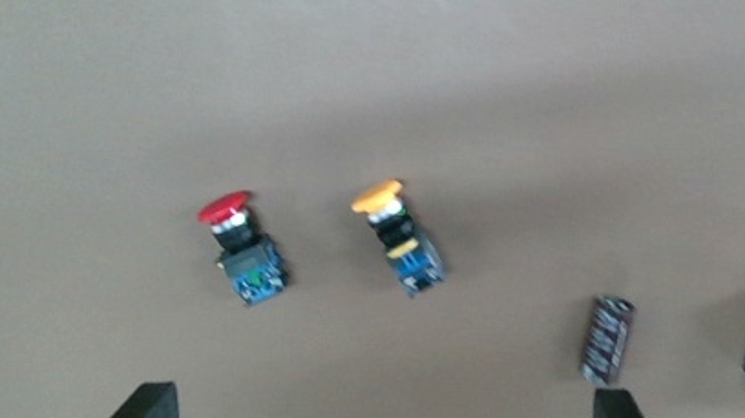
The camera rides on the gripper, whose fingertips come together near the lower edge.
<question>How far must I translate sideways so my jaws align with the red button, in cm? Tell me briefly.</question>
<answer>13.8 centimetres left to line up with the red button.</answer>
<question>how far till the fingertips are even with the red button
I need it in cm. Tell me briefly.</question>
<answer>34.7 centimetres or so.</answer>
